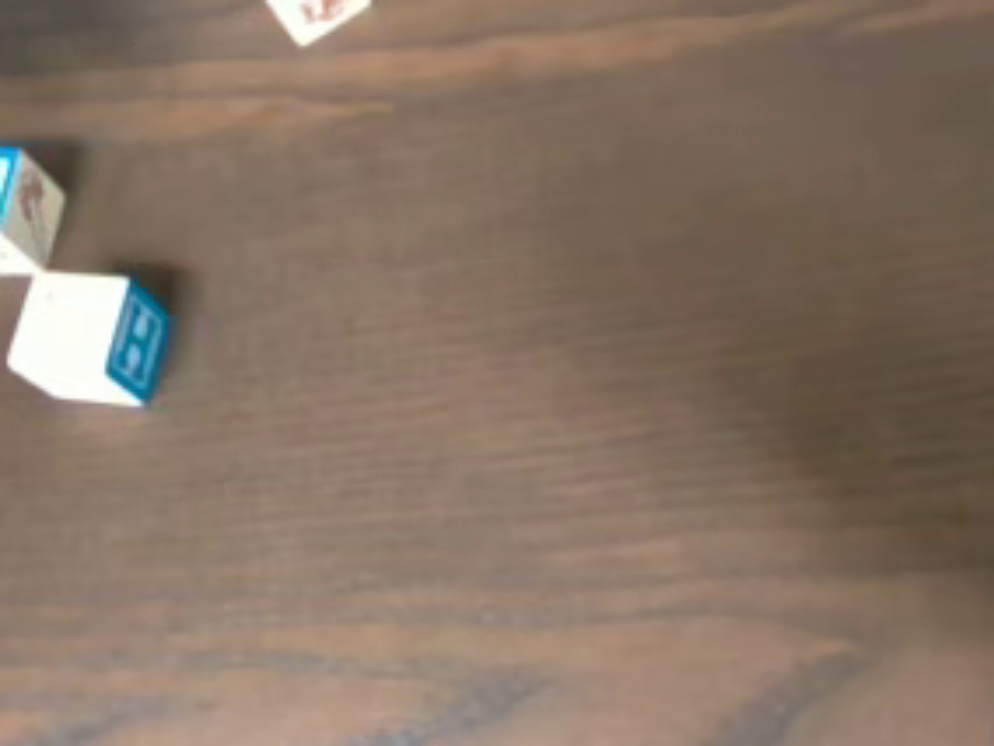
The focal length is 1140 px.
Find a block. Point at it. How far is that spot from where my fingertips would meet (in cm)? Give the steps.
Where the fingertips would meet: pixel (435, 742), depth ≈ 9.5 cm
Block: pixel (92, 330), depth ≈ 31.8 cm
Forward = object depth - fingertip depth = 31.8 - 9.5 = 22.3 cm
Right of the fingertips ≈ -9.6 cm
Down from the fingertips ≈ -3.3 cm
Distance = sqrt(forward^2 + right^2 + down^2) = sqrt(22.3^2 + (-9.6)^2 + (-3.3)^2) = 24.5 cm
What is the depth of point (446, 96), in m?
0.363
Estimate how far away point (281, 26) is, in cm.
38.7
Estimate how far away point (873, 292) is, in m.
0.311
